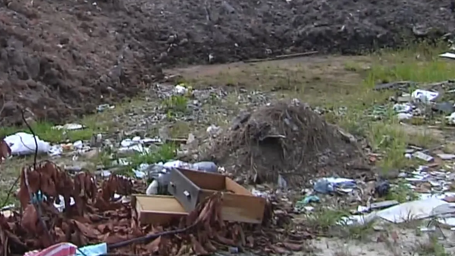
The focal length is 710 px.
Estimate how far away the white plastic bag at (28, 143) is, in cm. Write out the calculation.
Endpoints: (7, 145), (49, 142)
True span ≈ 31.9 cm
Apparent span = √((49 - 7)² + (145 - 142)²) = 42 px
Distance = focal length × true span / apparent span = 710 × 31.9 / 42 = 539.3 cm
